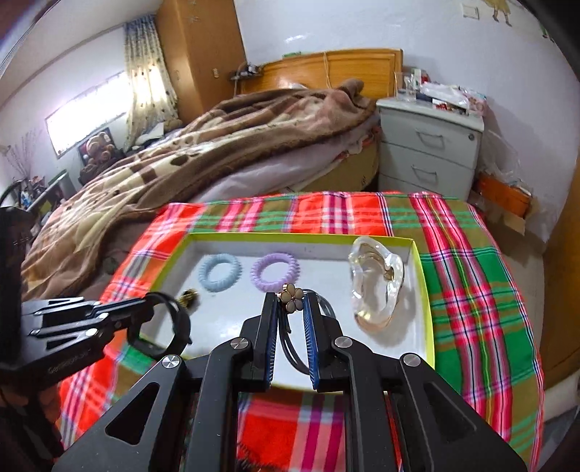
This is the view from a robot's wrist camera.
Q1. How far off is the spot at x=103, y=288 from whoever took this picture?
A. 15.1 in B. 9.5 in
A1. A. 15.1 in

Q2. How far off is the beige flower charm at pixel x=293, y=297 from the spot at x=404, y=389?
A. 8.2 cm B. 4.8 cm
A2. A. 8.2 cm

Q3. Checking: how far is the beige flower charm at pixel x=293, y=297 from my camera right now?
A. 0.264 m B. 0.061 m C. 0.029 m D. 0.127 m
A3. D. 0.127 m

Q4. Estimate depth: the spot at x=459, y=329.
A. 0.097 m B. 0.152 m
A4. B. 0.152 m

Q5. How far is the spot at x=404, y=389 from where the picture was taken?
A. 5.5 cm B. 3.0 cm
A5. A. 5.5 cm

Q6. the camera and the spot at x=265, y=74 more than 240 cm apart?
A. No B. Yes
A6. A. No

